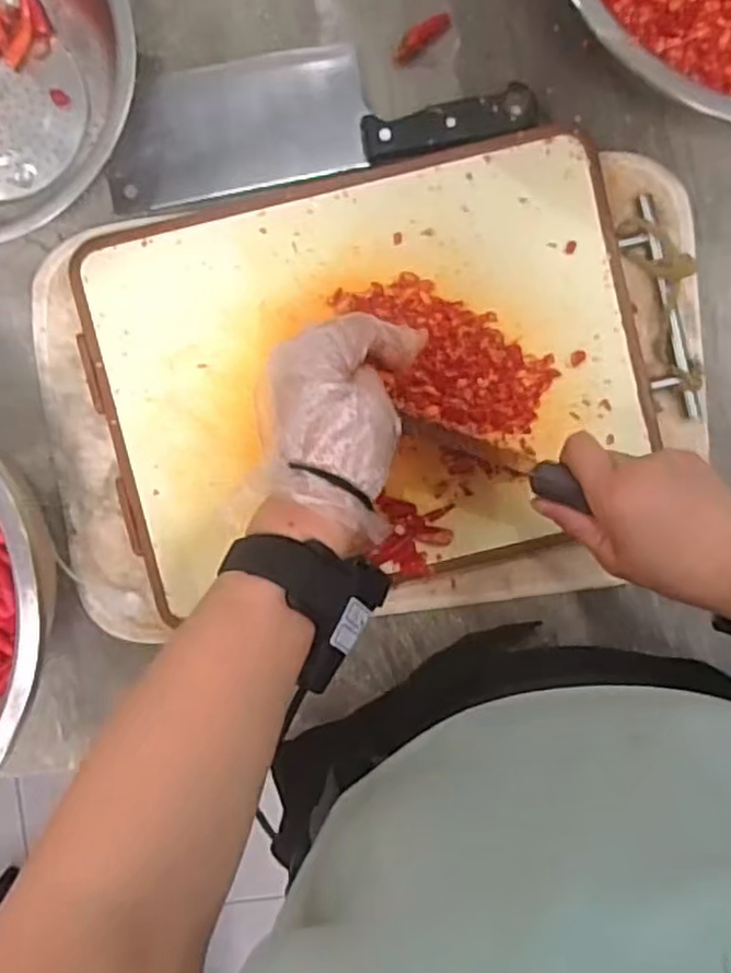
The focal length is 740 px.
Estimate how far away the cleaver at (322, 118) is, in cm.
47.6
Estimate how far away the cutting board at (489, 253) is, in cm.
47.3
